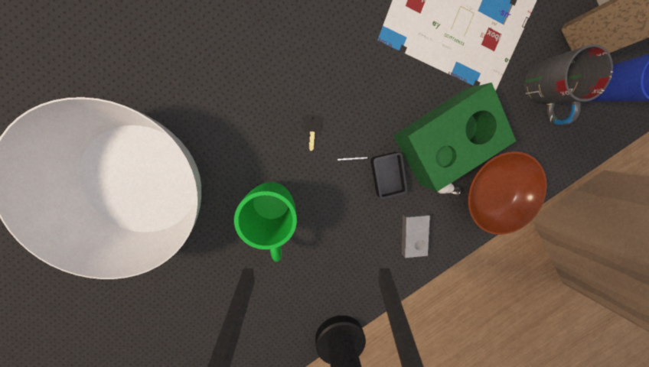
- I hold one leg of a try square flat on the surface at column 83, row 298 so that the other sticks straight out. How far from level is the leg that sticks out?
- about 90 deg
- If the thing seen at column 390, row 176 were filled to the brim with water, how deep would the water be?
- about 1.3 centimetres
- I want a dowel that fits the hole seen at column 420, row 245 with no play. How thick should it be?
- about 1.9 centimetres
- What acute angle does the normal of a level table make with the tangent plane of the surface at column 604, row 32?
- about 27 deg
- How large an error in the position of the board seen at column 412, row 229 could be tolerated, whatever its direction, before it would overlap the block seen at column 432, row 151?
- about 5.1 centimetres
